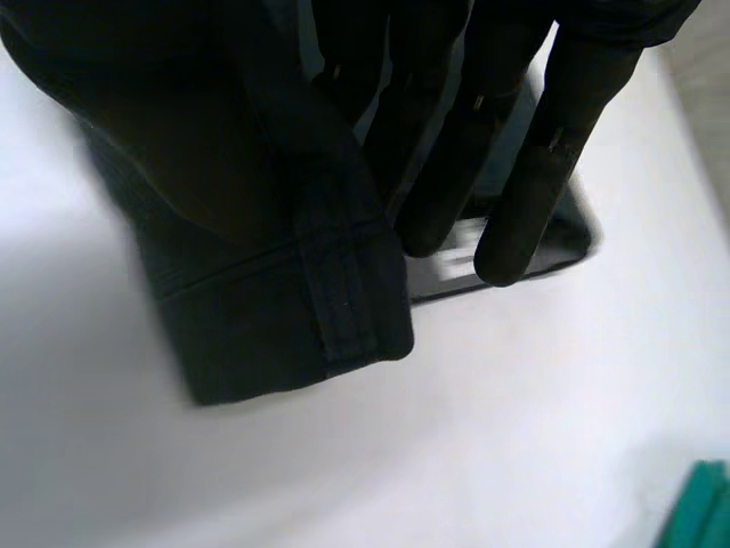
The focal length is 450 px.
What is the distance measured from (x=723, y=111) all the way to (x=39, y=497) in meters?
0.76

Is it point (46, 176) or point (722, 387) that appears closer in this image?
point (46, 176)

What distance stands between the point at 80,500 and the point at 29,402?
0.05 m

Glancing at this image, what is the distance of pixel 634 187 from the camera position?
503mm

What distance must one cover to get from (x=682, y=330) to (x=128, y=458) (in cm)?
53.9

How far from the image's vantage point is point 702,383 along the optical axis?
18.83 inches

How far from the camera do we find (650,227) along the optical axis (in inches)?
19.72

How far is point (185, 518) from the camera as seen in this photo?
0.20 m

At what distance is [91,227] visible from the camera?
209 mm

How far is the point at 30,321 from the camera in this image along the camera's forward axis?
0.631 ft

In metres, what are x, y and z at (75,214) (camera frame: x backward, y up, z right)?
(-0.207, 0.026, -0.133)

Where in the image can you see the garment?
(264,297)

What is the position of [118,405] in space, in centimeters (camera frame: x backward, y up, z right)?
(-20.1, -6.1, -10.9)

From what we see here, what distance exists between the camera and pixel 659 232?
0.51 metres

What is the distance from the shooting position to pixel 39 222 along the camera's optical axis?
0.658 ft

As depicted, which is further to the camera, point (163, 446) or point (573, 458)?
point (573, 458)

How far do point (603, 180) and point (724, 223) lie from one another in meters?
0.22

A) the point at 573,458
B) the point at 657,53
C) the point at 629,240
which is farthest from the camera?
the point at 657,53
